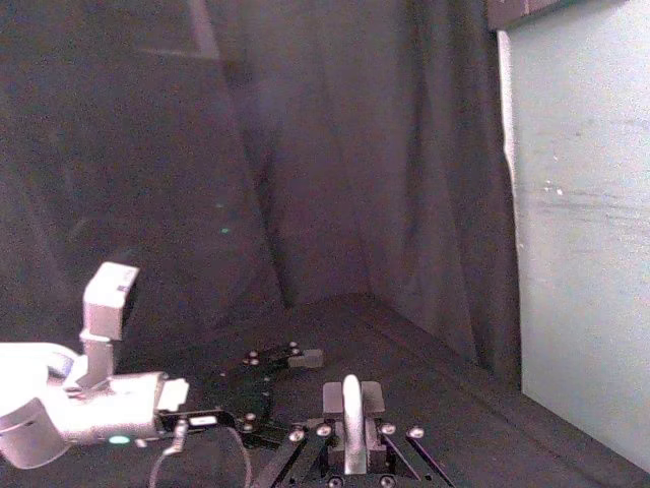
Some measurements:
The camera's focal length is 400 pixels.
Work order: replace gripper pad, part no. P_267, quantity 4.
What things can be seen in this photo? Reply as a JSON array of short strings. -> ["robot arm", "gripper at the bottom edge", "dark curtain", "dark covered surface", "pale wall or panel", "cable"]
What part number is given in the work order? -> P_267
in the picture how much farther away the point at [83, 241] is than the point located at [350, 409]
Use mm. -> Approximately 559 millimetres.
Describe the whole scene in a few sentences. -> A light-coloured robot arm with a black gripper reaches in from the left over a dark surface. Dark curtains hang behind it, and a pale, scuffed panel stands on the right. The camera's own gripper, holding or lined up with a pale rounded object, shows at the bottom.
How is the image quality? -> Grainy, with dark areas and some overexposed spots
